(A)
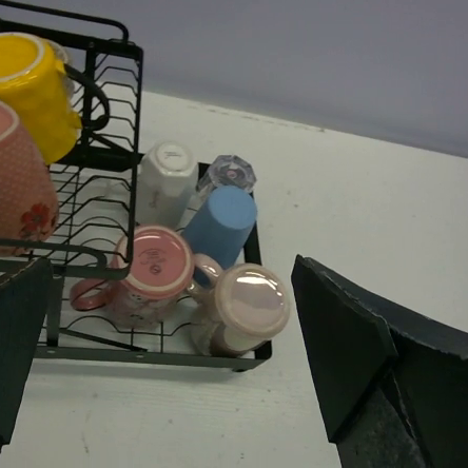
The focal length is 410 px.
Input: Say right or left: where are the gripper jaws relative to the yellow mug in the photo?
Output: right
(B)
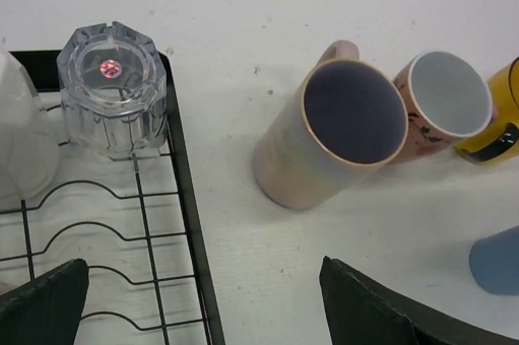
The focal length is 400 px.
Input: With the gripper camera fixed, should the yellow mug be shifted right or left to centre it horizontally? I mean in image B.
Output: left
